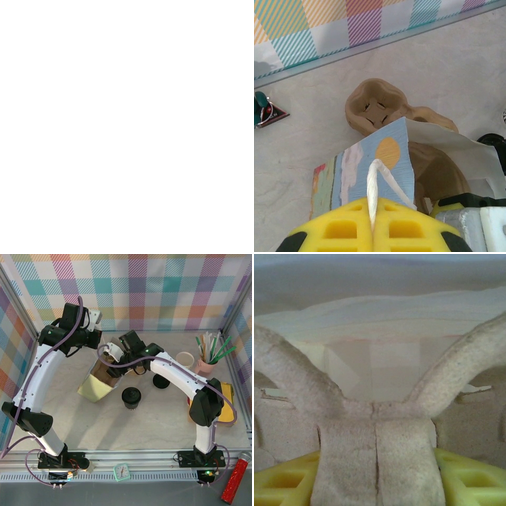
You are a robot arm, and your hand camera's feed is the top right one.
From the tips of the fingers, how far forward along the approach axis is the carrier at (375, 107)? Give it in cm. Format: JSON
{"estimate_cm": 34.7}
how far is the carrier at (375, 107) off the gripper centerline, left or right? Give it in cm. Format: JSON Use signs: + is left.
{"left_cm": -0.7}
